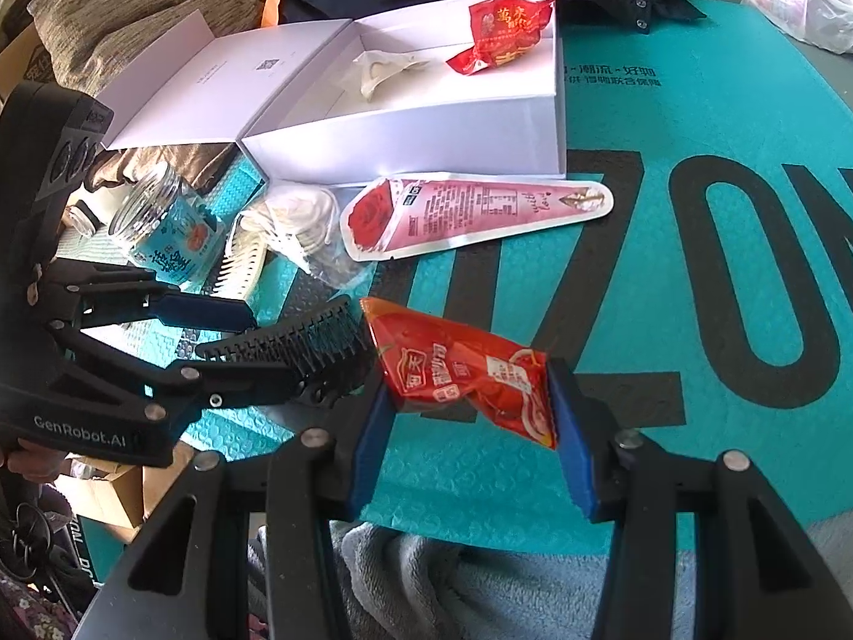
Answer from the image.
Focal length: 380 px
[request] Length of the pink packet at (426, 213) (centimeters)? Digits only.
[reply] 14
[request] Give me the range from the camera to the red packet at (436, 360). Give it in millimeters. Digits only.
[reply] 100
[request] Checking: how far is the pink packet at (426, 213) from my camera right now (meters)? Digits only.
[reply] 0.20
